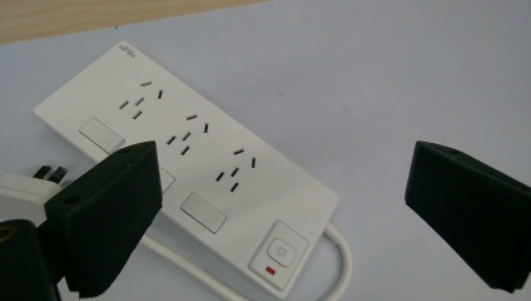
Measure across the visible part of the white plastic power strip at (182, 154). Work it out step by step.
Actual size: about 21.0 cm
Endpoints: (77, 77), (311, 249)
Size in the image = sqrt((311 - 77)^2 + (249 - 77)^2) = 290 px
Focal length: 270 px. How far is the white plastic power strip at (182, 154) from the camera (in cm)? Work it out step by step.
Depth = focal length * actual size / size in the image = 270 * 21.0 / 290 = 19.6 cm
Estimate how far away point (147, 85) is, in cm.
20.6
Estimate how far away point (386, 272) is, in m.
0.218
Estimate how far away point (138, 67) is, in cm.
21.0
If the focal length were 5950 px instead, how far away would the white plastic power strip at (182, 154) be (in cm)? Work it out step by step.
Depth = focal length * actual size / size in the image = 5950 * 21.0 / 290 = 430.9 cm
